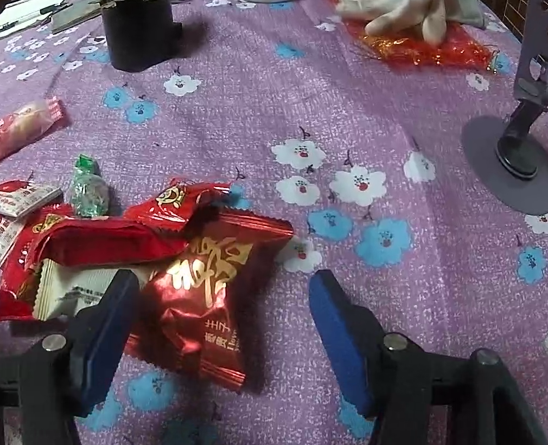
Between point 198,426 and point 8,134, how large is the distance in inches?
8.76

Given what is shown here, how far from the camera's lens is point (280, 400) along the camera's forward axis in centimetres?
11.2

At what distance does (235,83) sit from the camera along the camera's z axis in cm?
21.1

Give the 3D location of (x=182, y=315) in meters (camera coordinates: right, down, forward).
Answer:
(-0.031, 0.033, 0.109)

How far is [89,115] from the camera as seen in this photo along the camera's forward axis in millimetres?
201

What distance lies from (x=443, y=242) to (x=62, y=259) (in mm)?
157

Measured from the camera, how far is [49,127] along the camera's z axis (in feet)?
0.62

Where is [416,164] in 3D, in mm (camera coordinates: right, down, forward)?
(71, -27, 152)

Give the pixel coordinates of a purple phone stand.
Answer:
(541, 94)

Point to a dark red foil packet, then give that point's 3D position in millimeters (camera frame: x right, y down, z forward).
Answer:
(205, 300), at (-23, 27, 110)

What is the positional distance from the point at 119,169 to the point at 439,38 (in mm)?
273

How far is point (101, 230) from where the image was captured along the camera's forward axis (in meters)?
0.12

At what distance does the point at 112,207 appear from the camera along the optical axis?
15.9 centimetres

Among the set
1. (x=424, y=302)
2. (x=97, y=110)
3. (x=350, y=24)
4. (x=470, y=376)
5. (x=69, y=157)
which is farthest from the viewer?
(x=350, y=24)

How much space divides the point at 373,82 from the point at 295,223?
4.78 inches

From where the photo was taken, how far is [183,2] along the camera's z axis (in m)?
0.30

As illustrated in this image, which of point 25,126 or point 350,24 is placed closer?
point 25,126

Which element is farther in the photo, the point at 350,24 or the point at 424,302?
the point at 350,24

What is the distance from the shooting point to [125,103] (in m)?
0.20
